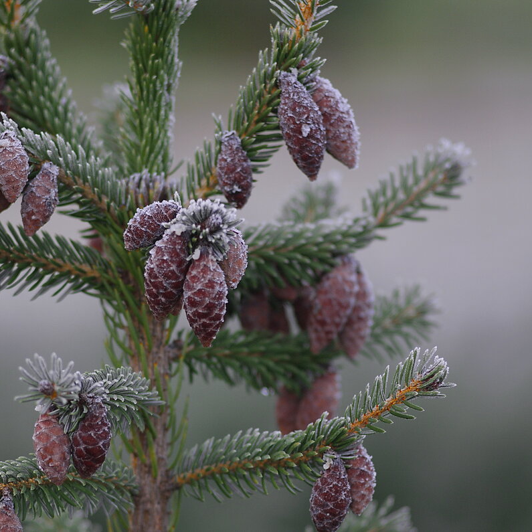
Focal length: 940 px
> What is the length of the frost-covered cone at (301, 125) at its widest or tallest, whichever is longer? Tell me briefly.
42 millimetres.
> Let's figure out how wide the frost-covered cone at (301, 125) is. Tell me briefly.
Approximately 16 millimetres.
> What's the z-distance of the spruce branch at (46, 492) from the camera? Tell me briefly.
352 millimetres, roughly.
